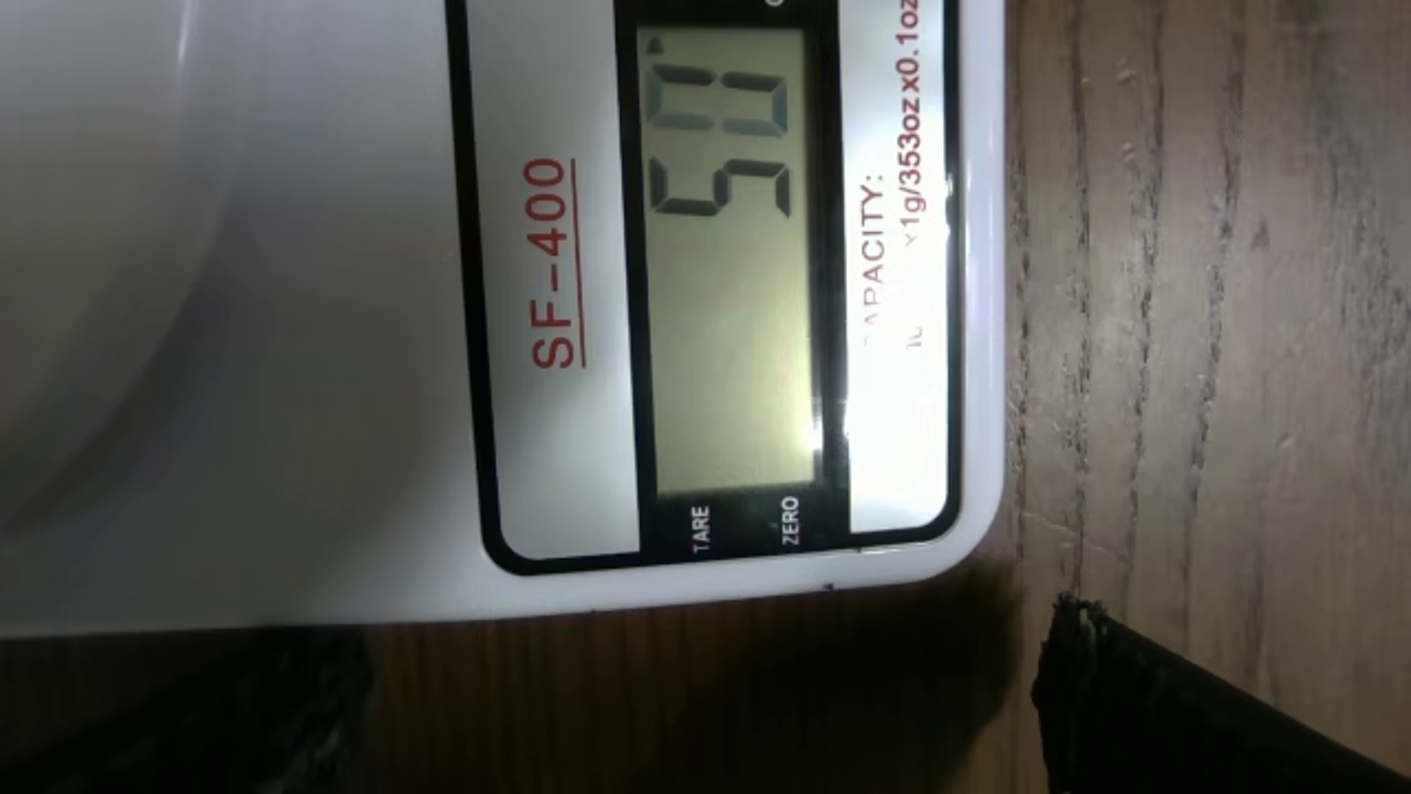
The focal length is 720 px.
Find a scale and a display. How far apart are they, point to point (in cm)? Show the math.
Scale: at (569, 367), depth ≈ 8.0 cm
Display: at (722, 76), depth ≈ 8.0 cm
Offset in the image plane ≈ 3.7 cm
Depth offset = 8.0 − 8.0 = 0.0 cm
Total distance = √(offset in the image plane² + depth offset²) = √(3.7² + 0.0²) = 3.7 cm
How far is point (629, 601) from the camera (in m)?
0.08
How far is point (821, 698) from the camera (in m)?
0.10
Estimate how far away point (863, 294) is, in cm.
8.4
